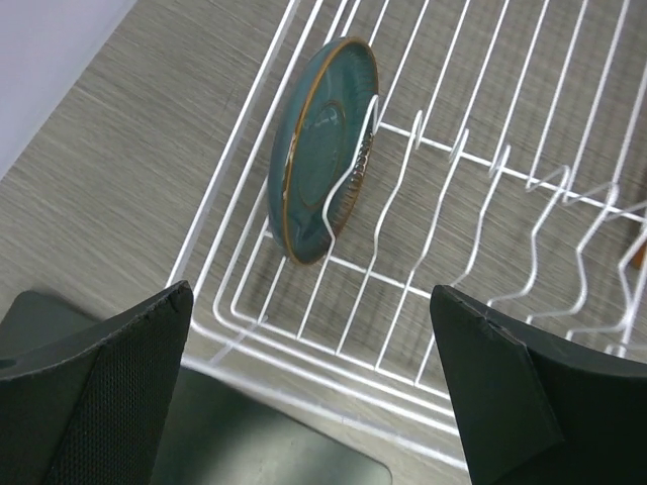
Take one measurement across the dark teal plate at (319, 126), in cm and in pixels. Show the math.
Actual size: about 12.2 cm
Opposite edges: (295, 261), (346, 37)
Apparent size = sqrt((346 - 295)^2 + (261 - 37)^2) = 230 px
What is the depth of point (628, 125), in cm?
32.4
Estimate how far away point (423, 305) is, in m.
0.305
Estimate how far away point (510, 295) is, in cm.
30.7
